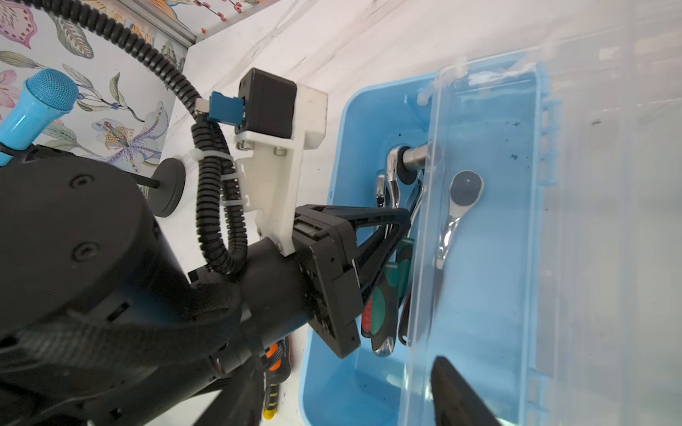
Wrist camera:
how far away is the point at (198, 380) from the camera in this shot about 13.8 centimeters
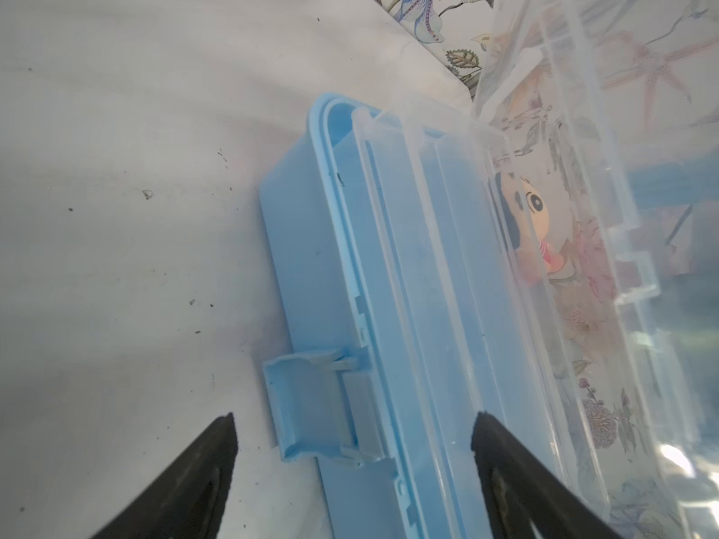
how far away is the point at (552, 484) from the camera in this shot about 6.7 centimeters
